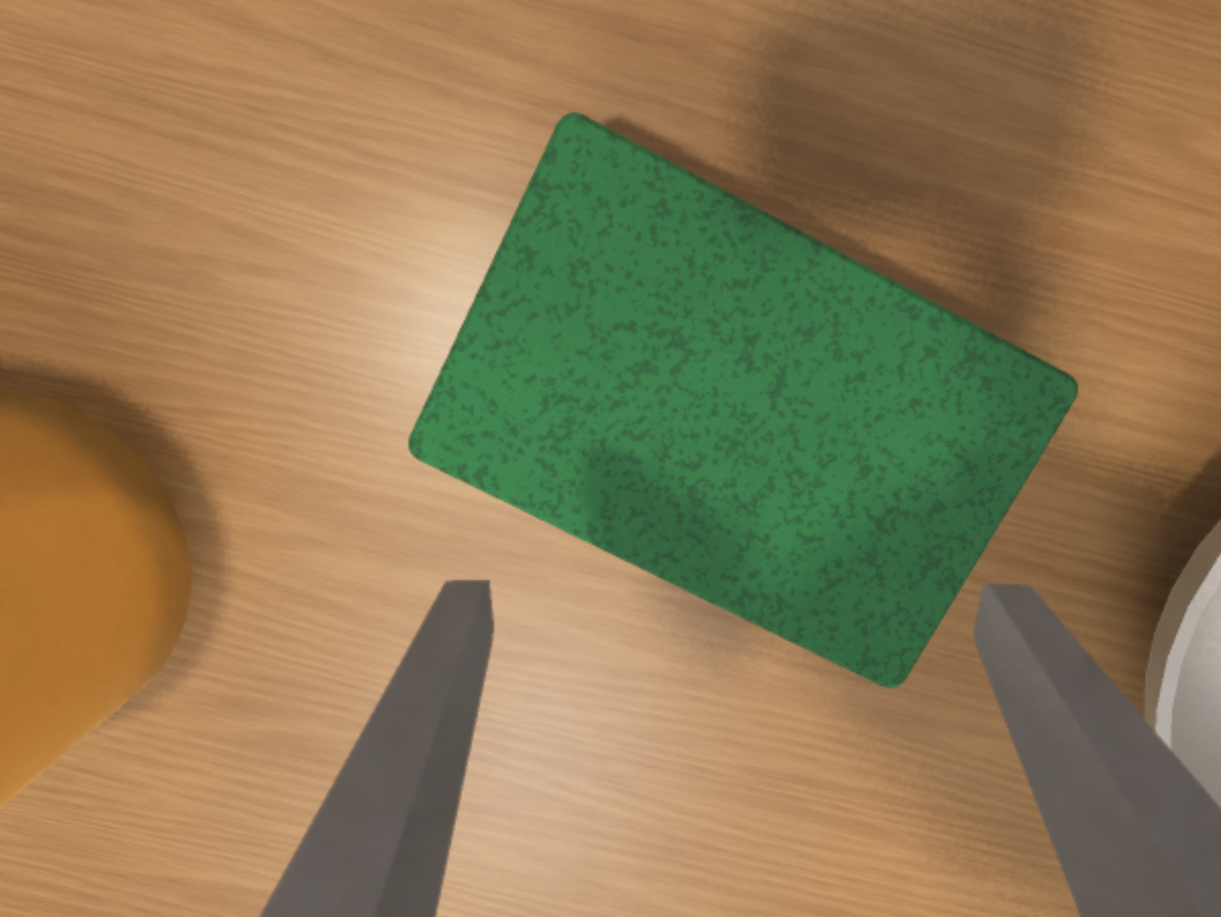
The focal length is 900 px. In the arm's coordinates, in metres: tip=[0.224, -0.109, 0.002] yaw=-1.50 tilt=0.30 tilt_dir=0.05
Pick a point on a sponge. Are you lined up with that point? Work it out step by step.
Sponge: at (736, 405)
Spot straight below the gripper: (706, 489)
Error right in the picture ≈ 0.005 m
Error up in the picture ≈ 0.017 m
Picture right, in the arm's axes = (cos(yaw), sin(yaw)) = (cos(-1.50), sin(-1.50)) = (0.071, -0.997)
Picture up, in the arm's axes = (-sin(yaw), cos(yaw)) = (0.997, 0.071)
Move = error right × picture right + error up × picture up = 0.005 × (0.071, -0.997) + 0.017 × (0.997, 0.071) = (0.017, -0.004) m
New position = tip + move = (0.224, -0.109) + (0.017, -0.004) = (0.241, -0.113) m
Distance to move = √(0.017² + (-0.004)²) = 0.017 m
Lined up (within 0.02 m)? 0.017 < 0.02, so yes
